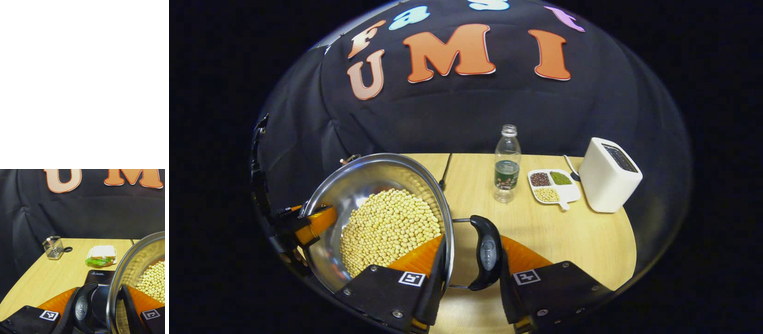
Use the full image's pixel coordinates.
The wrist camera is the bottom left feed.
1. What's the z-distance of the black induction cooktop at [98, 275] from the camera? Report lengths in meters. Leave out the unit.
0.355
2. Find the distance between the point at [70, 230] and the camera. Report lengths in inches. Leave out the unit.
28.7
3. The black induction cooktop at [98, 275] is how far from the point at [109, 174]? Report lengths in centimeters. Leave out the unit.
58.7
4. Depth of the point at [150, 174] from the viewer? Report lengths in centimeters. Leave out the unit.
29.0
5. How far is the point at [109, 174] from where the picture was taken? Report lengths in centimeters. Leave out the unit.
38.3
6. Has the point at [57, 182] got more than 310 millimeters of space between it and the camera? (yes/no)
yes
